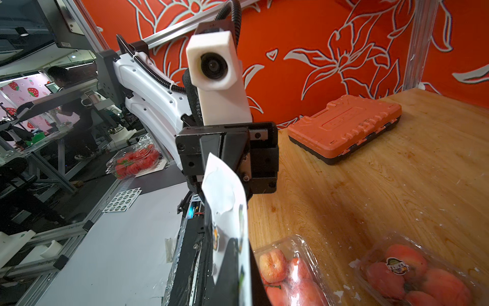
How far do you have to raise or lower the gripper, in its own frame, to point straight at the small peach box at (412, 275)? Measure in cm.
down: 15.5
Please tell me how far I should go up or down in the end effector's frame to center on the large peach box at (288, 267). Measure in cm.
down: 17.6
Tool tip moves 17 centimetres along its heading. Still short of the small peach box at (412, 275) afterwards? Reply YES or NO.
NO.
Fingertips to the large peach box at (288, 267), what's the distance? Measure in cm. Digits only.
21.3
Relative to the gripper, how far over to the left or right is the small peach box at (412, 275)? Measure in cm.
right: 23.1
